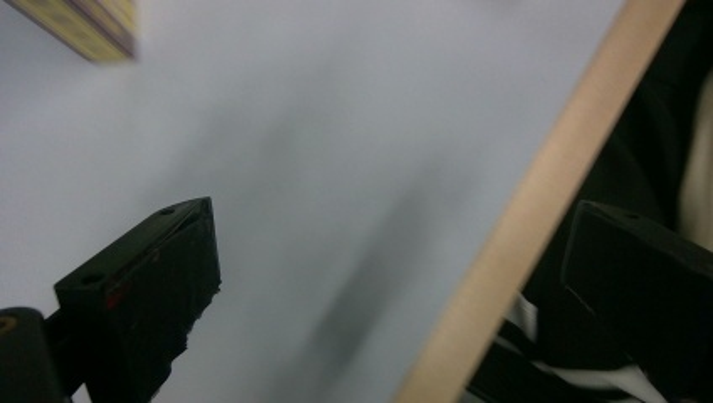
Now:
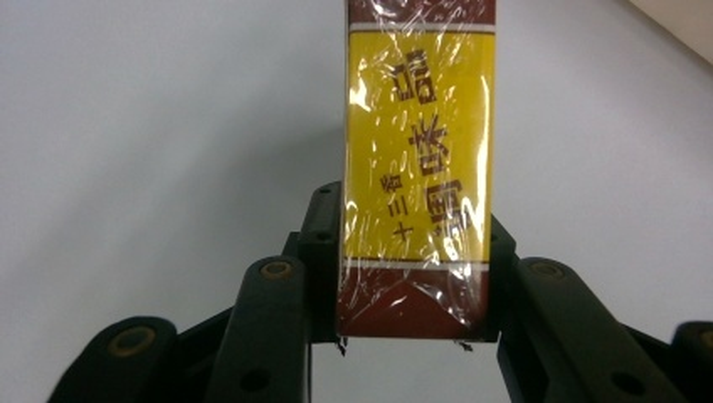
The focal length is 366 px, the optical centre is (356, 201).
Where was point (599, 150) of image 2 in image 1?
out of view
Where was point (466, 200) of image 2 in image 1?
out of view
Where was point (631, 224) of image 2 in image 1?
[352, 21]
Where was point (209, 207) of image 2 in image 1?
out of view
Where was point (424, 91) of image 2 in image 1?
out of view
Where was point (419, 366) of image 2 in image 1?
[164, 177]
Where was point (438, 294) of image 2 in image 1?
out of view
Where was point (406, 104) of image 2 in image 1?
out of view
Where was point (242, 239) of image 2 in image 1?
out of view
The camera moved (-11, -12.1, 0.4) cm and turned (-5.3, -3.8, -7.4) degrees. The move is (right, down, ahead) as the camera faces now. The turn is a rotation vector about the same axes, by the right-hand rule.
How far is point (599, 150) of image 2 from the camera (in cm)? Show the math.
In image 1: out of view, so can't triangulate
Estimated depth ~ 17.6 cm
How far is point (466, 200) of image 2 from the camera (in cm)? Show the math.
In image 1: out of view, so can't triangulate
Estimated depth ~ 7.2 cm
